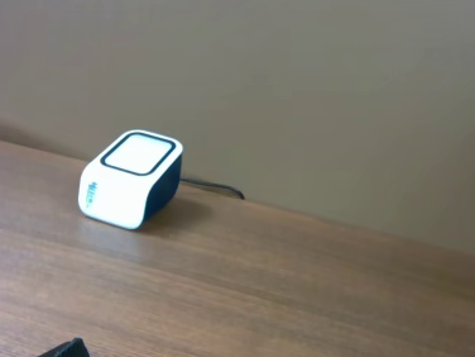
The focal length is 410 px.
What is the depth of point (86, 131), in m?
0.644
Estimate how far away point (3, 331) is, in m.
0.322
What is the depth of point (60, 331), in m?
0.334
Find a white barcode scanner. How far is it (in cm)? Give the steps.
Pixel: (129, 177)
Endpoints: (88, 166), (175, 191)
Span in the image = sqrt((175 - 88)**2 + (191 - 166)**2) = 91 px
Actual span ~ 10.9 cm
Depth = focal length * actual span / span in the image = 410 * 10.9 / 91 = 49.1 cm
